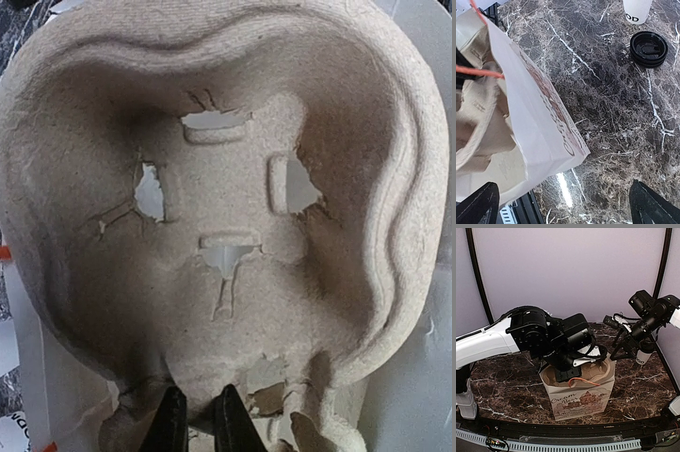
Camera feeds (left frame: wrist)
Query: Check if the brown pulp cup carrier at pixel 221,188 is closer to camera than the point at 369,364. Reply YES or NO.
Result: NO
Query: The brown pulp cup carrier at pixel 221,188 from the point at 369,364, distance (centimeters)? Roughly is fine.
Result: approx. 7 cm
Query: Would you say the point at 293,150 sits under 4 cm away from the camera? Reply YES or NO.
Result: NO
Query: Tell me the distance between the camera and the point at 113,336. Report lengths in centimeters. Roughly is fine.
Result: approx. 9 cm
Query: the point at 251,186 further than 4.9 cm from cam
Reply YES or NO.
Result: YES
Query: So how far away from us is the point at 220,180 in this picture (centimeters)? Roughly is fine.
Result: approx. 10 cm
